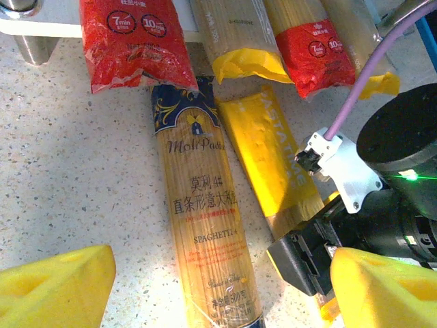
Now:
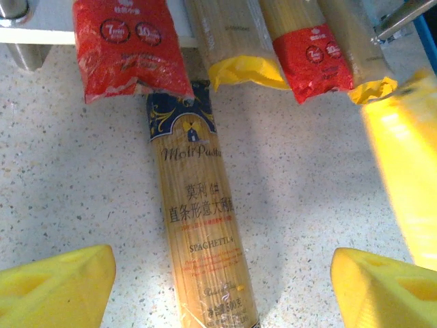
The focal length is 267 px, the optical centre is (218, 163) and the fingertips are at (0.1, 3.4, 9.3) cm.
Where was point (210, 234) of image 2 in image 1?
[214, 226]
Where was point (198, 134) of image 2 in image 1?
[202, 127]
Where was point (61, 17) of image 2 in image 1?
[68, 10]
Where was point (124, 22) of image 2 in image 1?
[130, 14]
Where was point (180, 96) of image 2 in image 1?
[185, 88]
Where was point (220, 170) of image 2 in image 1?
[224, 163]
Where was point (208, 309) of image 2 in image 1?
[212, 300]
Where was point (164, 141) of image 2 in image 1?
[169, 133]
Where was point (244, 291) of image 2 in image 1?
[247, 283]
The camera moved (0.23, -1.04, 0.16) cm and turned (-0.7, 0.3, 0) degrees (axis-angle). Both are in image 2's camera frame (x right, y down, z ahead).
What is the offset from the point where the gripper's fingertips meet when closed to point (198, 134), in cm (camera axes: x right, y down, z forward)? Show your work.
Match in image 1: (202, 127)
Lens distortion: small
With the camera's turn undone = (202, 127) rotated by (0.7, -0.3, 0) degrees = (201, 124)
Parallax in y = 124 − 134 = -10 px
Pixels from centre = 124 − 163 = -39 px
Depth = (focal length × move down − pixels from centre × move ahead) ÷ parallax = (267 × (-1.04) − (-39) × 0.16) ÷ (-10) = (-277.68 − (-6.24)) ÷ (-10) = -271.44 ÷ (-10) = 27.1 cm
Right of the camera = (x − centre x) × depth ÷ focal length = (198 − 218) × 27.1 ÷ 267 = -2.0 cm
Down from the camera = (y − centre y) × depth ÷ focal length = (134 − 163) × 27.1 ÷ 267 = -2.9 cm
From the fingertips = (right, down, depth) − fingertips = (-2.0, -2.9, 27.1) − (0.1, 3.4, 9.3) = (-2.1, -6.3, 17.8) cm
Between the fingers? no
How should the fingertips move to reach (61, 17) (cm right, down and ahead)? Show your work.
Match in image 1: (68, 10)
Lens distortion: small
With the camera's turn undone = (68, 10) rotated by (0.7, -0.3, 0) degrees = (65, 5)
Parallax in y = 5 − 17 = -12 px
Pixels from centre = 5 − 163 = -158 px
Depth = (focal length × move down − pixels from centre × move ahead) ÷ parallax = (267 × (-1.04) − (-158) × 0.16) ÷ (-12) = (-277.68 − (-25.28)) ÷ (-12) = -252.4 ÷ (-12) = 21.0 cm
Right of the camera ≈ -12.5 cm
Down from the camera ≈ -11.6 cm
From the fingertips = (right, down, depth) − fingertips = (-12.5, -11.6, 21.0) − (0.1, 3.4, 9.3) = (-12.6, -15.0, 11.7) cm
Between the fingers? no
